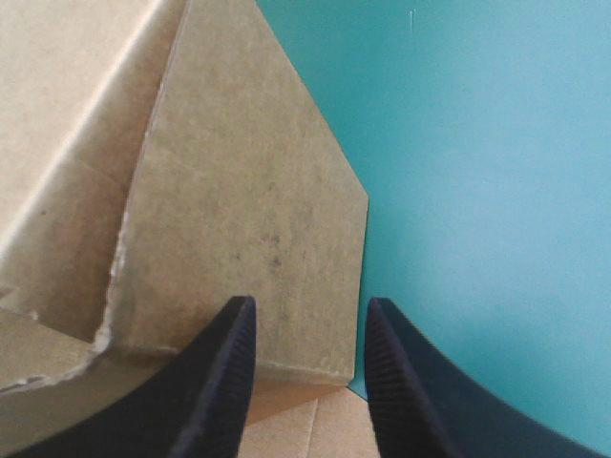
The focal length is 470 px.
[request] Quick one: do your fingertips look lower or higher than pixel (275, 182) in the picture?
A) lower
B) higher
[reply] A
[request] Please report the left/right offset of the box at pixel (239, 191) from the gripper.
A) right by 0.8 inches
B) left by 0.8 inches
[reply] B
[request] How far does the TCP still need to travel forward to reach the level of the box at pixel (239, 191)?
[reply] 1.0 inches.
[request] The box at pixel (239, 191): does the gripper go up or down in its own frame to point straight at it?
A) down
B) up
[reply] B
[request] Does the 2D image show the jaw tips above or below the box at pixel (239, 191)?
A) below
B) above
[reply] A
